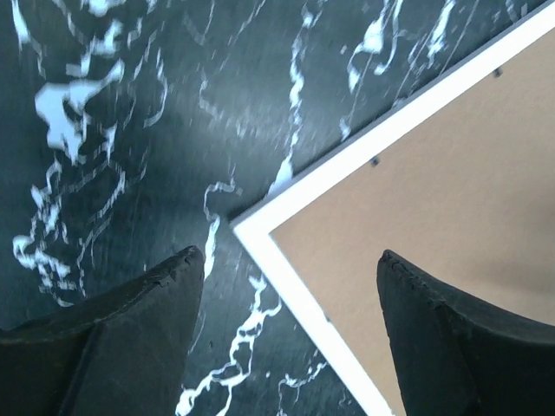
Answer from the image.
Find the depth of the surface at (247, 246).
23.2 centimeters.
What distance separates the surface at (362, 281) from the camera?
25.9 centimeters.
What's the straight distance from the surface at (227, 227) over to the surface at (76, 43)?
12.8 centimeters.
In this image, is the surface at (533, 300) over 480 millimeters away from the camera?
No.
